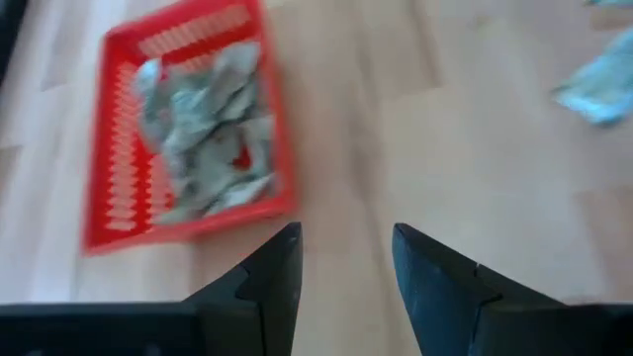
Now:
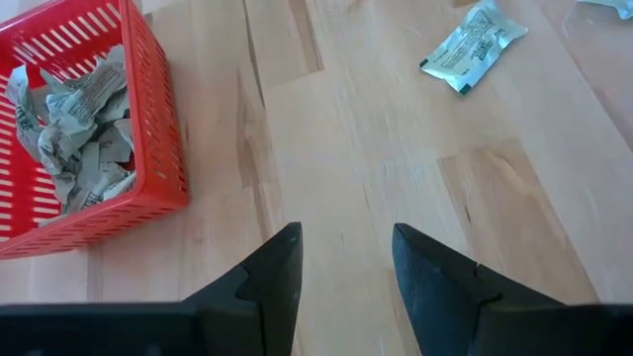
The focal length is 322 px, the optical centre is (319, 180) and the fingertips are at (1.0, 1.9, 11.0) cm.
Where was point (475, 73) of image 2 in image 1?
[620, 106]
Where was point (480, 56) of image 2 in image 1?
[628, 89]
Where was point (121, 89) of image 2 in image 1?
[238, 89]
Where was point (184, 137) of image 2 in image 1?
[293, 140]
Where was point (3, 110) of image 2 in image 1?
[123, 101]
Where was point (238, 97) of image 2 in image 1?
[351, 105]
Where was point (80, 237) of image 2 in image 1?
[198, 234]
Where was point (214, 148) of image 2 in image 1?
[324, 155]
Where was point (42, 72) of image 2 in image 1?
[167, 68]
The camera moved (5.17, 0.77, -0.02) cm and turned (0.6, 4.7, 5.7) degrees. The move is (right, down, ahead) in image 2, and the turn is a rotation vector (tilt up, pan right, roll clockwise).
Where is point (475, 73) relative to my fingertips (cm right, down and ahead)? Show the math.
Same point in image 1: (620, 106)
Lens distortion: small
Without the rotation = (620, 106) rotated by (-0.6, -4.7, -5.7) degrees = (565, 88)
Parallax in x = 565 - 475 = 90 px
Pixels from centre = 565 - 319 = 246 px
Depth = (focal length * move right - pixels from centre * move ahead) / parallax = (322 * 5.17 - 246 * (-0.02)) / 90 = (1664.74 - (-4.92)) / 90 = 1669.66 / 90 = 18.6 cm
Right of the camera = (x - centre x) * depth / focal length = (475 - 319) * 18.6 / 322 = 9.0 cm
Down from the camera = (y - centre y) * depth / focal length = (73 - 180) * 18.6 / 322 = -6.2 cm
Offset = (right, down, depth) - fingertips = (9.0, -6.2, 18.6) - (1.0, 1.9, 11.0) = (8.0, -8.1, 7.6) cm
Between the fingers? no
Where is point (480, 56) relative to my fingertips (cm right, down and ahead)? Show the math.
Same point in image 1: (628, 89)
Lens distortion: small
Without the rotation = (628, 89) rotated by (-0.6, -4.7, -5.7) degrees = (571, 72)
Parallax in x = 571 - 480 = 91 px
Pixels from centre = 571 - 319 = 252 px
Depth = (focal length * move right - pixels from centre * move ahead) / parallax = (322 * 5.17 - 252 * (-0.02)) / 91 = (1664.74 - (-5.04)) / 91 = 1669.78 / 91 = 18.3 cm
Right of the camera: about 9.2 cm
Down from the camera: about -7.2 cm
Offset = (right, down, depth) - fingertips = (9.2, -7.2, 18.3) - (1.0, 1.9, 11.0) = (8.2, -9.1, 7.3) cm
Between the fingers? no
